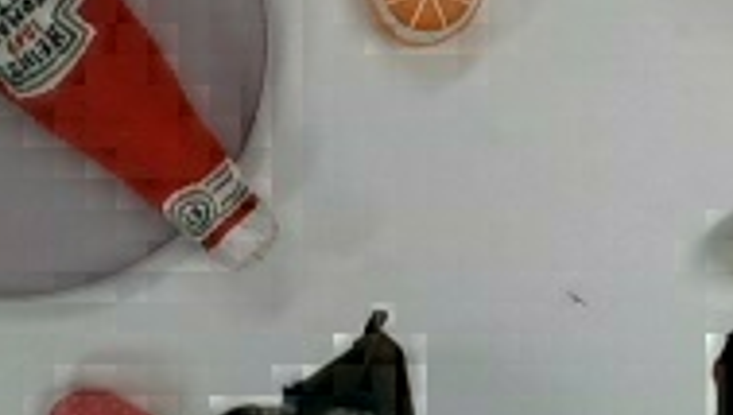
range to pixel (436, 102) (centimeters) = 56.0
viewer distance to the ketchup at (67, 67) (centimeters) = 49.0
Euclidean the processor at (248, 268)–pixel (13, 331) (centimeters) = not found
